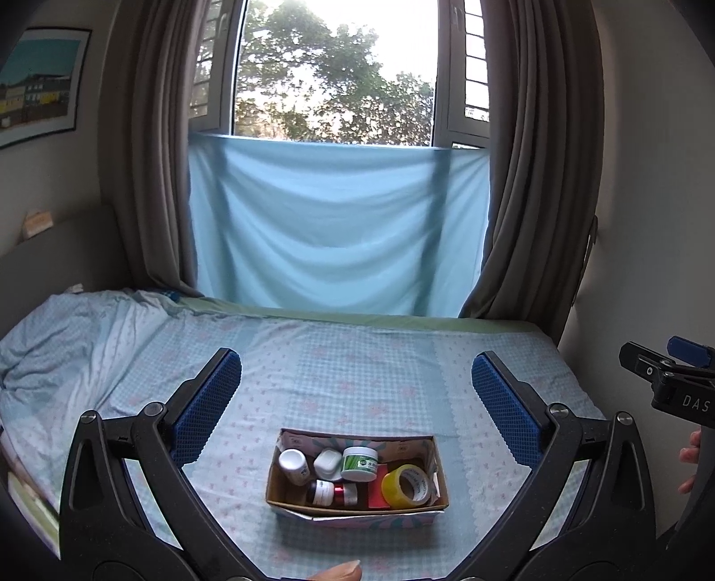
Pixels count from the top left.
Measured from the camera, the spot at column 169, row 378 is 60.1 cm away.
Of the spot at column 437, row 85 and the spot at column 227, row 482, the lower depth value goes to the spot at column 227, row 482.
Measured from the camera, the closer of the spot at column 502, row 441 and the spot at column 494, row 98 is the spot at column 502, row 441.
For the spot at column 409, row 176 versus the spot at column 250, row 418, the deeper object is the spot at column 409, row 176.
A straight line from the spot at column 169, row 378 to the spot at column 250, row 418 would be 27.9 cm long.
